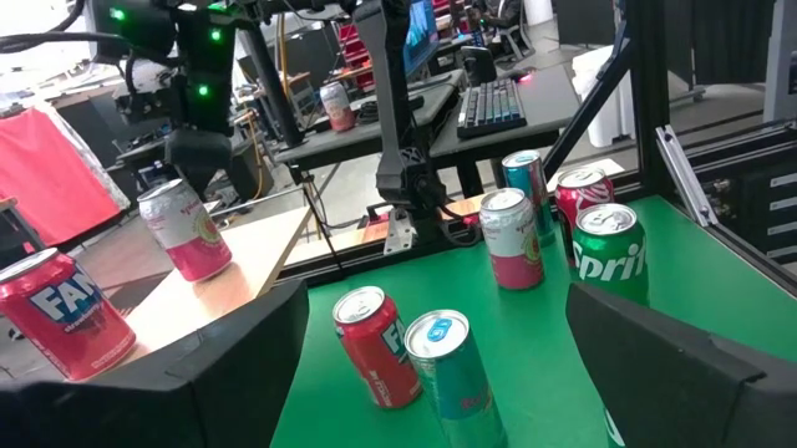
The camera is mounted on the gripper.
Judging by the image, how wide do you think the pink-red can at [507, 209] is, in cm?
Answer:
6
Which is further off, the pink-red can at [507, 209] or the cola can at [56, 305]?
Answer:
pink-red can
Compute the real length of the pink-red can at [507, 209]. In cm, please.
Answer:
13
